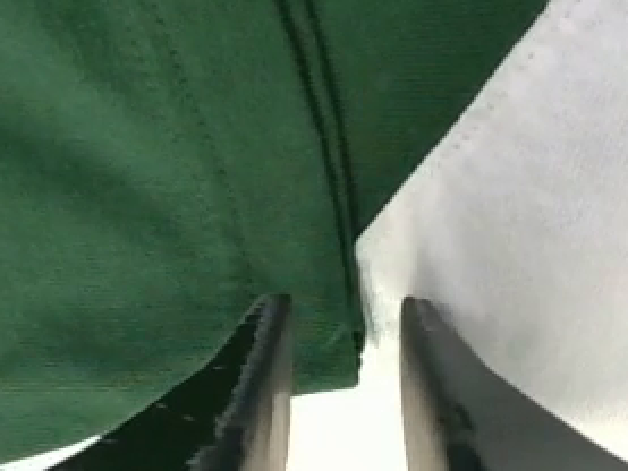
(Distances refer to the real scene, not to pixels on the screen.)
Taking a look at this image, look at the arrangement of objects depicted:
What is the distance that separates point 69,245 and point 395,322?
0.216ft

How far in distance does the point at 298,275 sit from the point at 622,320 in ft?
0.192

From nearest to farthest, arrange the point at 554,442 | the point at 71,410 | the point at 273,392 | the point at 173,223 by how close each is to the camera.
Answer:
the point at 554,442, the point at 273,392, the point at 173,223, the point at 71,410

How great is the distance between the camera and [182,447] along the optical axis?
87 mm

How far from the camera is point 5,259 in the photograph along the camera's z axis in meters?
0.182

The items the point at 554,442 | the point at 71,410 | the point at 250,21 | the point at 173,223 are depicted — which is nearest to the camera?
the point at 554,442

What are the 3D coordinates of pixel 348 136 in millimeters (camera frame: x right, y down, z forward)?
(6, -17, 154)

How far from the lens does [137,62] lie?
0.154 m

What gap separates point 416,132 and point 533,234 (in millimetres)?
26

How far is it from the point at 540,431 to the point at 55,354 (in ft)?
0.410

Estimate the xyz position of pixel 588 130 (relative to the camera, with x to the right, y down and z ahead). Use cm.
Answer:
(4.3, -1.7, 13.7)

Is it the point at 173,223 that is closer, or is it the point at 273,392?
the point at 273,392

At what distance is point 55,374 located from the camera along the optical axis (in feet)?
0.624

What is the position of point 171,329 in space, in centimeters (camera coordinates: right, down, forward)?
(-2.8, 1.9, 17.9)

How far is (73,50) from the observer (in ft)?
0.510

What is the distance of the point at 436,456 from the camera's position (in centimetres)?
9.7

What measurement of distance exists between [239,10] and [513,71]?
0.046 meters

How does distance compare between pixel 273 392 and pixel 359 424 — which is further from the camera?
pixel 359 424

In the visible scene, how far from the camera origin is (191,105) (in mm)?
156

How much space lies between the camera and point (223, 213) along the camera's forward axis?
0.165m

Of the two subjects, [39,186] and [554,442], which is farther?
[39,186]

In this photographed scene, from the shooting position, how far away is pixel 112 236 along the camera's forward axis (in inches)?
6.83

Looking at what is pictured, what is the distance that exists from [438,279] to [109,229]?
0.064 meters
